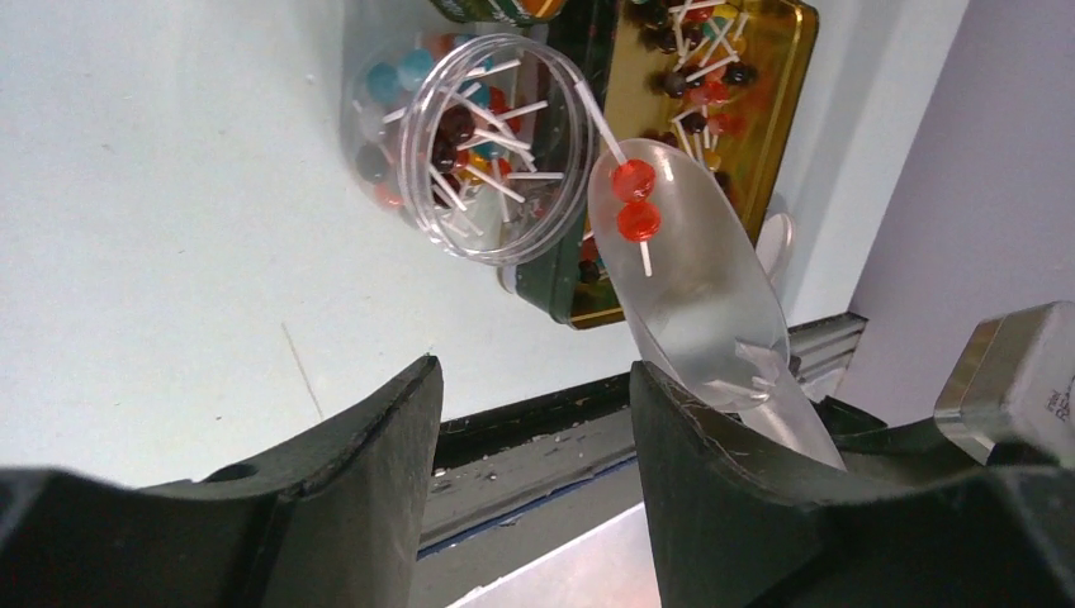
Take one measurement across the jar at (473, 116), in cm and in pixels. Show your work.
Actual span ≈ 7.6 cm
Edges: (445, 251), (491, 34)
Span in pixels = sqrt((491 - 445)^2 + (251 - 34)^2) = 222 px
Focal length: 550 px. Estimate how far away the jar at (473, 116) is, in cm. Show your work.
Depth = focal length * actual span / span in pixels = 550 * 7.6 / 222 = 18.8 cm
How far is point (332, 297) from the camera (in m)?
0.24
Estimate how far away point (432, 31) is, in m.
0.22
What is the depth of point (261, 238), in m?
0.21
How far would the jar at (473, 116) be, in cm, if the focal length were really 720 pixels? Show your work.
Depth = focal length * actual span / span in pixels = 720 * 7.6 / 222 = 24.6 cm
